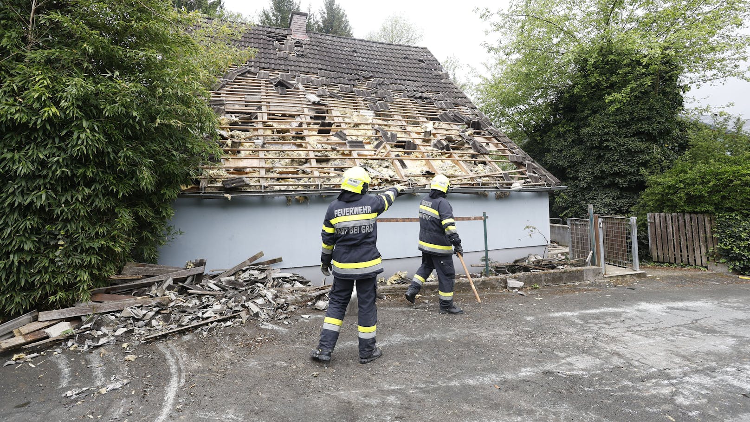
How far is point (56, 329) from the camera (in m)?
4.129
